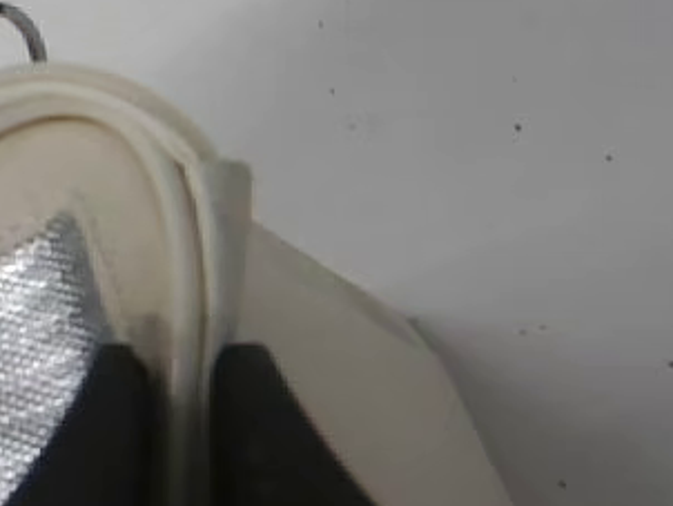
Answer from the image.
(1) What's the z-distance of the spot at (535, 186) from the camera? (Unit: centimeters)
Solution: 22.8 cm.
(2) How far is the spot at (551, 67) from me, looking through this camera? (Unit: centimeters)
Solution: 23.3 cm.
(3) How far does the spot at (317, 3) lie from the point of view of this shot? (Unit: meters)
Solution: 0.261 m.
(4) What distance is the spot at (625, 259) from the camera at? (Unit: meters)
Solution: 0.216 m.
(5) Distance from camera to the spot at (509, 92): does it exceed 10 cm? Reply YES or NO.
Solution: YES.
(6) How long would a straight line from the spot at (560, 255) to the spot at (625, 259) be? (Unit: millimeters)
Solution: 12 mm.
